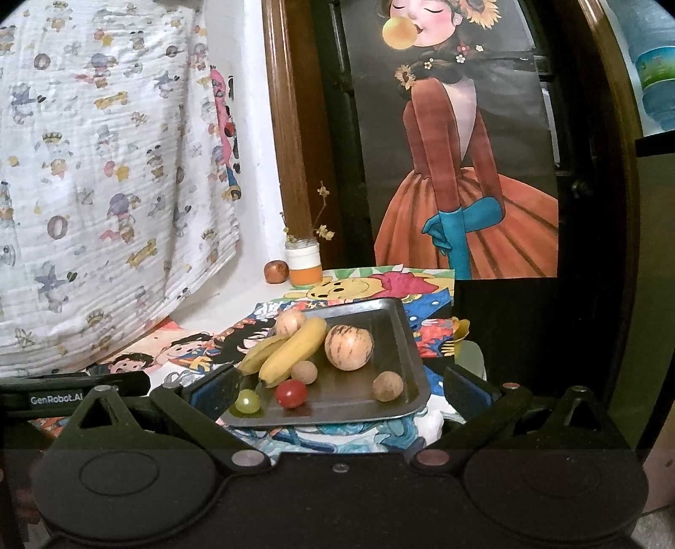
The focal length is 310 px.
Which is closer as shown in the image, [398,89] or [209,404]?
[209,404]

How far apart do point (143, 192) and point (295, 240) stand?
0.40 metres

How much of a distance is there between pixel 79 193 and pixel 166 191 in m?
0.18

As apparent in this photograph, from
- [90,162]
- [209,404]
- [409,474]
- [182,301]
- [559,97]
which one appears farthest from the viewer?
[559,97]

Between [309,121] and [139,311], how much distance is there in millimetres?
673

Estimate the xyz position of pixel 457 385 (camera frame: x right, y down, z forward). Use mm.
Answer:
(44, 35, 109)

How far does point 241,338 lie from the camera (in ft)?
1.62

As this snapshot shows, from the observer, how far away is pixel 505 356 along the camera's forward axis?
966 millimetres

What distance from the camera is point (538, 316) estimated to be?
0.89 m

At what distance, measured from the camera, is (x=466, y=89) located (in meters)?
0.75

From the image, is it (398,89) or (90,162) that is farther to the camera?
(398,89)

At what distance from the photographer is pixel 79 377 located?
137 millimetres

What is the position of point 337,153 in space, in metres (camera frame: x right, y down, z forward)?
(-0.011, -0.446, 0.950)

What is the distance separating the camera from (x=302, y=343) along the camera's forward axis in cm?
36.3

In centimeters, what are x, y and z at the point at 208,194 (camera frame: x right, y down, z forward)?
(-28.6, -21.2, 61.9)

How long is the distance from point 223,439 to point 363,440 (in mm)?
208

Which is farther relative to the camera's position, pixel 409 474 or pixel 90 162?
pixel 90 162

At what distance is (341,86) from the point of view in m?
0.87

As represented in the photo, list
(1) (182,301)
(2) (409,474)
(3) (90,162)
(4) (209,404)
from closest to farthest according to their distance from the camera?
(2) (409,474), (4) (209,404), (3) (90,162), (1) (182,301)

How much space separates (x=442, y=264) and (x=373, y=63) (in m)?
0.69

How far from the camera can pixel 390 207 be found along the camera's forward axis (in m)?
0.95

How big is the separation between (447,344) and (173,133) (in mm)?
612

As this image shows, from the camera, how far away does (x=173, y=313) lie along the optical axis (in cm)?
56.9
